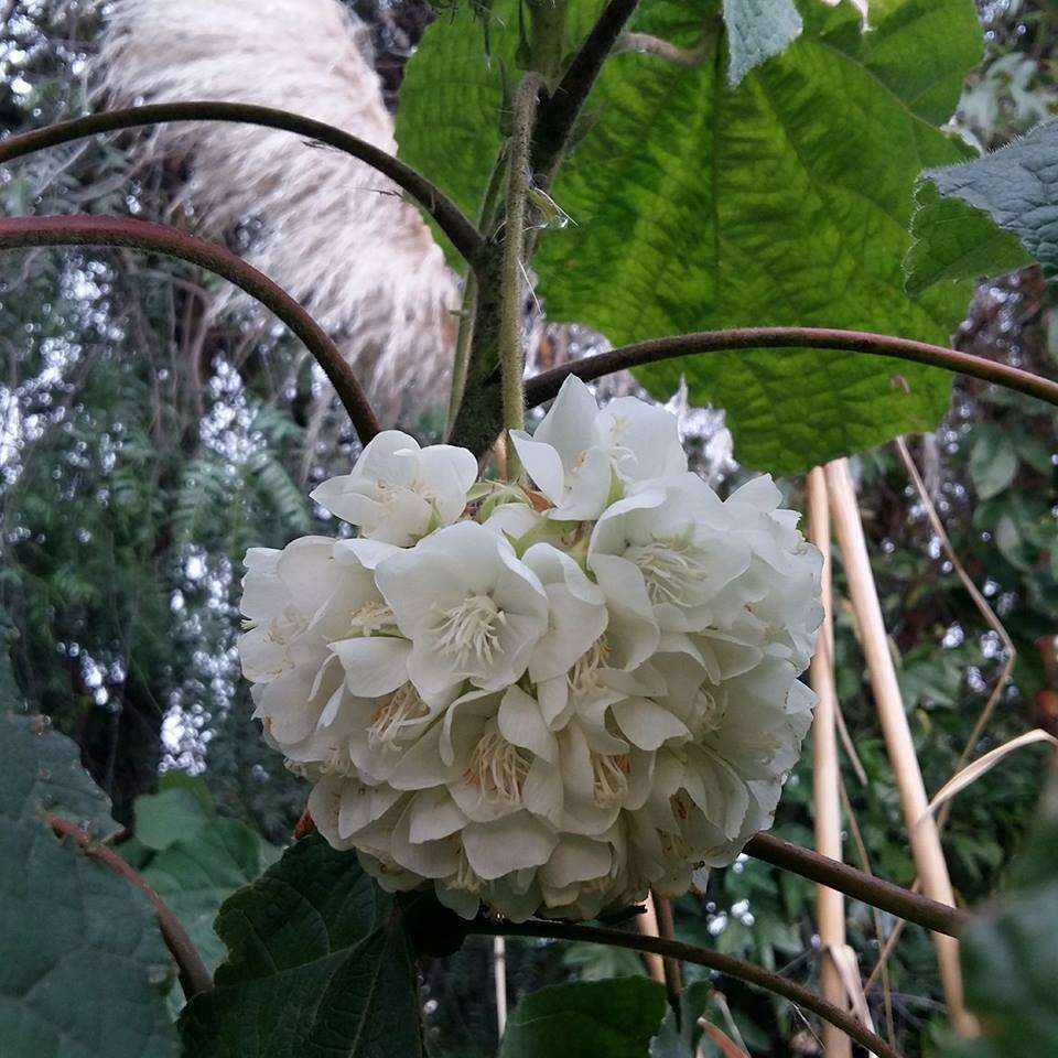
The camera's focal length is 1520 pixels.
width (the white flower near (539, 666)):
5 inches
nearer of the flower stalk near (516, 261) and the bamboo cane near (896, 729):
the flower stalk
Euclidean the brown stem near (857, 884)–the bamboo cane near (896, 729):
12 inches
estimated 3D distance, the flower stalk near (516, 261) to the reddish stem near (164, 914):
7 inches
